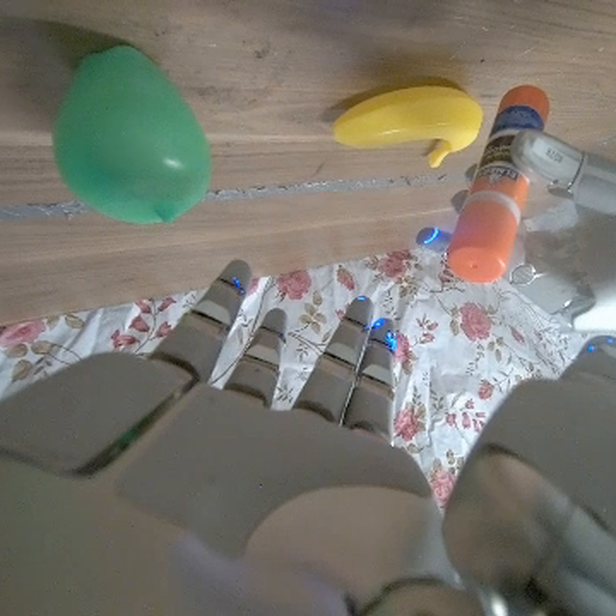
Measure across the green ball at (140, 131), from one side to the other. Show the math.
True span ≈ 6.5 cm
Edge pixels: (65, 182), (183, 103)
Span in pixels = √((183 - 65)² + (182 - 103)²) = 142 px
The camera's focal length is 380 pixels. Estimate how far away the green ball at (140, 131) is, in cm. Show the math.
Depth = focal length · true span / span in pixels = 380 · 6.5 / 142 = 17.4 cm
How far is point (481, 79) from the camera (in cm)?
32.2
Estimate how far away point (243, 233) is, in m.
0.448
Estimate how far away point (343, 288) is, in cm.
69.0
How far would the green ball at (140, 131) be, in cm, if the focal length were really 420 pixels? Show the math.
Depth = focal length · true span / span in pixels = 420 · 6.5 / 142 = 19.2 cm
